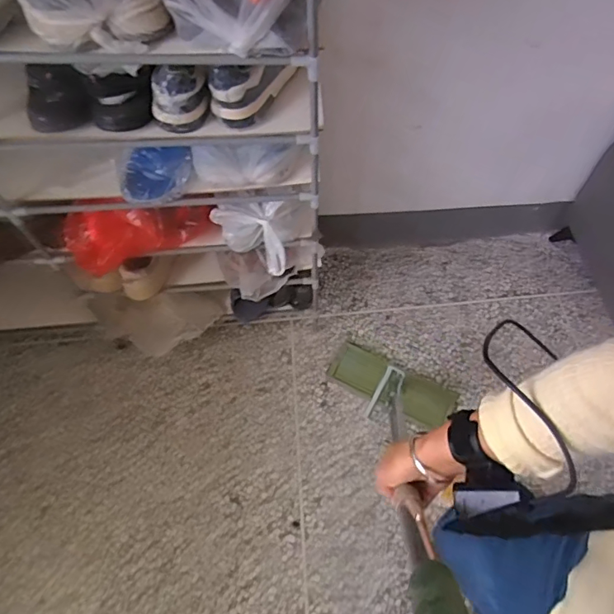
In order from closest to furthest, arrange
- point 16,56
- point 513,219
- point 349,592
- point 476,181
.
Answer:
1. point 16,56
2. point 349,592
3. point 476,181
4. point 513,219

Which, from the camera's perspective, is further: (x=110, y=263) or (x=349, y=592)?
(x=349, y=592)

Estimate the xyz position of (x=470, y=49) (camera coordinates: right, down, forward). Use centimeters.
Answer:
(36.2, -57.0, 95.3)

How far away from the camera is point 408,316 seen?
1.525 metres

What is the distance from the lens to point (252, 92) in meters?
0.733

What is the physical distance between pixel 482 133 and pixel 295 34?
32.55 inches

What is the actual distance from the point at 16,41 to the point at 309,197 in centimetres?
49.8

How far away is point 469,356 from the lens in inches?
57.44

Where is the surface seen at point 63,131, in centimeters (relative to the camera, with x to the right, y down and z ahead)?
(-37.0, -27.9, 76.4)

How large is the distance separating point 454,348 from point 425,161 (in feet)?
1.886

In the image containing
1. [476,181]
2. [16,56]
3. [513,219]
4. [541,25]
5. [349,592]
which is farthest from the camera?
[513,219]

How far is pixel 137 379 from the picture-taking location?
1436 mm

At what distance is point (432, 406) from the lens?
1356 millimetres

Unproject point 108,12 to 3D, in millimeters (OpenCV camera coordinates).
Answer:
(-240, -363, 574)

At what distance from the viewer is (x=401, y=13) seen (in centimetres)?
88.0

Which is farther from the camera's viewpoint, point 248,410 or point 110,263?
point 248,410

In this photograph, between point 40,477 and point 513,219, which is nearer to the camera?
point 40,477

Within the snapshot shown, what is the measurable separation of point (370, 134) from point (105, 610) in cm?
125.7

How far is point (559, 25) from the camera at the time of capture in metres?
0.919

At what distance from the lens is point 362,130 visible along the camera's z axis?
122.3 cm

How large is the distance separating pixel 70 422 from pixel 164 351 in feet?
0.995

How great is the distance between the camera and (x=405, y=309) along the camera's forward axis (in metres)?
1.535

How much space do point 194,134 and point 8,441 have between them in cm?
101.3
